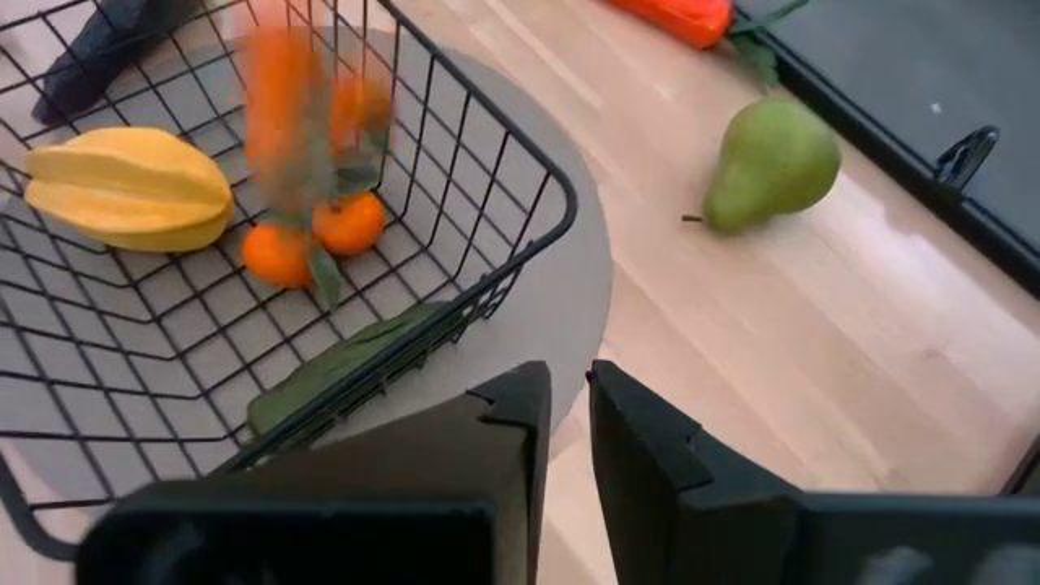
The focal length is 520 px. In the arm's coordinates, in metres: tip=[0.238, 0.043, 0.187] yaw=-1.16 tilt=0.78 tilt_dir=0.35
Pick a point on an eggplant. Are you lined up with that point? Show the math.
Eggplant: at (109, 46)
Spot straight below the gripper: (511, 476)
Gap right in the image ~ -0.287 m
Gap up in the image ~ 0.278 m
Image right, in the arm's axes = (cos(yaw), sin(yaw)) = (cos(-1.16), sin(-1.16)) = (0.399, -0.917)
Image up, in the arm's axes = (-sin(yaw), cos(yaw)) = (0.917, 0.399)
Move = gap right * image right + gap up * image up = -0.287 * (0.399, -0.917) + 0.278 * (0.917, 0.399) = (0.140, 0.374) m
Goal = tip + move = (0.238, 0.043) + (0.140, 0.374) = (0.378, 0.417) m
Length of the move = sqrt(0.140**2 + 0.374**2) = 0.399 m
Lined up (within 0.02 m)? 0.399 >= 0.02, so no
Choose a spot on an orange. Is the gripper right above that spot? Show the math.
Orange: at (348, 220)
Spot straight below the gripper: (511, 476)
Gap right in the image ~ -0.104 m
Gap up in the image ~ 0.145 m
Image right, in the arm's axes = (cos(yaw), sin(yaw)) = (cos(-1.16), sin(-1.16)) = (0.399, -0.917)
Image up, in the arm's axes = (-sin(yaw), cos(yaw)) = (0.917, 0.399)
Move = gap right * image right + gap up * image up = -0.104 * (0.399, -0.917) + 0.145 * (0.917, 0.399) = (0.091, 0.153) m
Goal = tip + move = (0.238, 0.043) + (0.091, 0.153) = (0.329, 0.196) m
Length of the move = sqrt(0.091**2 + 0.153**2) = 0.178 m
Lined up (within 0.02 m)? 0.178 >= 0.02, so no
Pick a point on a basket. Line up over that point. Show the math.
Basket: at (150, 338)
Spot straight below the gripper: (511, 476)
Gap right in the image ~ -0.217 m
Gap up in the image ~ 0.073 m
Image right, in the arm's axes = (cos(yaw), sin(yaw)) = (cos(-1.16), sin(-1.16)) = (0.399, -0.917)
Image up, in the arm's axes = (-sin(yaw), cos(yaw)) = (0.917, 0.399)
Move = gap right * image right + gap up * image up = -0.217 * (0.399, -0.917) + 0.073 * (0.917, 0.399) = (-0.020, 0.228) m
Goal = tip + move = (0.238, 0.043) + (-0.020, 0.228) = (0.218, 0.271) m
Length of the move = sqrt((-0.020)**2 + 0.228**2) = 0.229 m
Lined up to begin with (within 0.02 m)? 0.229 >= 0.02, so no
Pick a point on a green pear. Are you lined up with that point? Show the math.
Green pear: at (774, 177)
Spot straight below the gripper: (511, 476)
Gap right in the image ~ 0.175 m
Gap up in the image ~ 0.190 m
Image right, in the arm's axes = (cos(yaw), sin(yaw)) = (cos(-1.16), sin(-1.16)) = (0.399, -0.917)
Image up, in the arm's axes = (-sin(yaw), cos(yaw)) = (0.917, 0.399)
Move = gap right * image right + gap up * image up = 0.175 * (0.399, -0.917) + 0.190 * (0.917, 0.399) = (0.244, -0.085) m
Goal = tip + move = (0.238, 0.043) + (0.244, -0.085) = (0.482, -0.042) m
Length of the move = sqrt(0.244**2 + (-0.085)**2) = 0.258 m
Lined up (within 0.02 m)? 0.258 >= 0.02, so no
